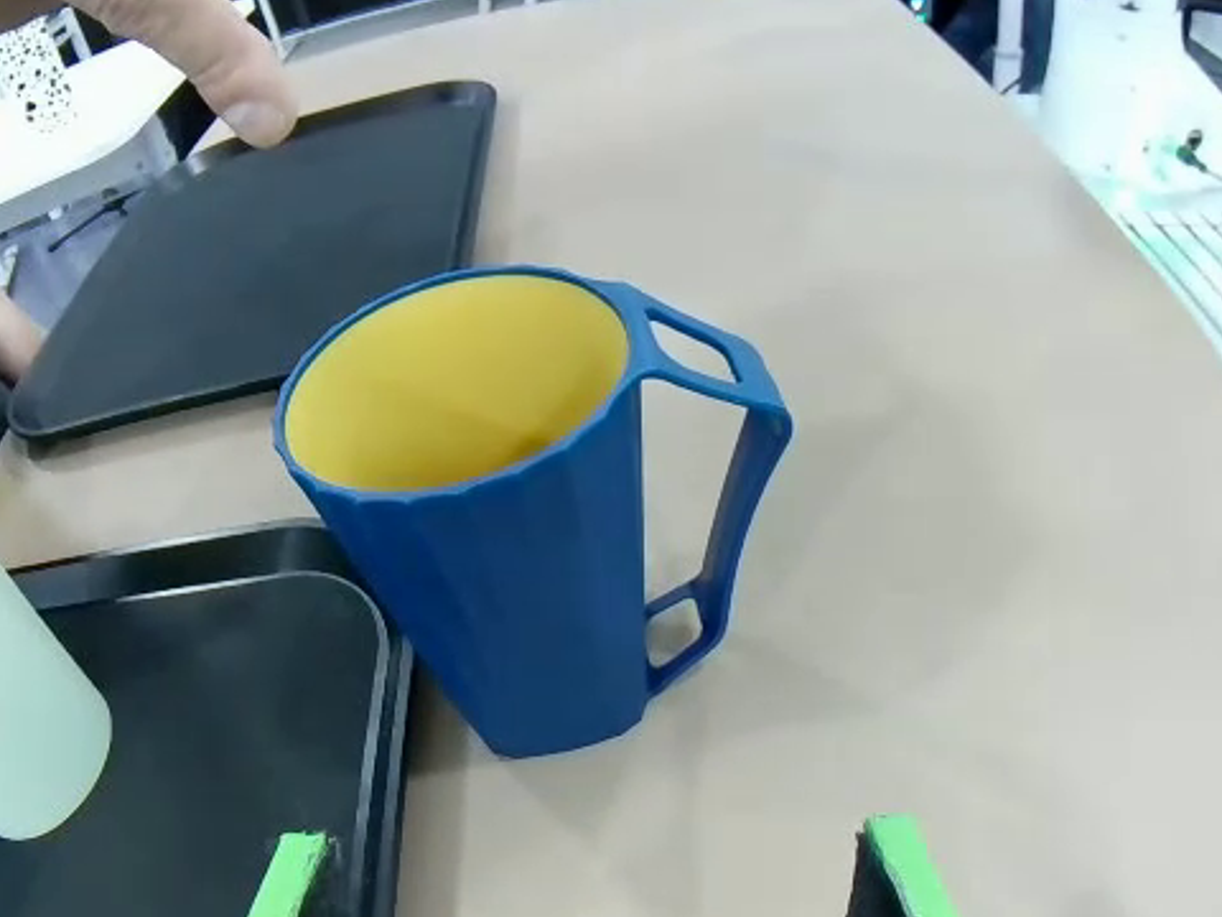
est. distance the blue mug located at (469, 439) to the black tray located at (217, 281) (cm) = 32.4
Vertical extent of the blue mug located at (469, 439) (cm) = 11.8
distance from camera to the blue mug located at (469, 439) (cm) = 24.1
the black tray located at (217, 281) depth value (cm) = 47.2
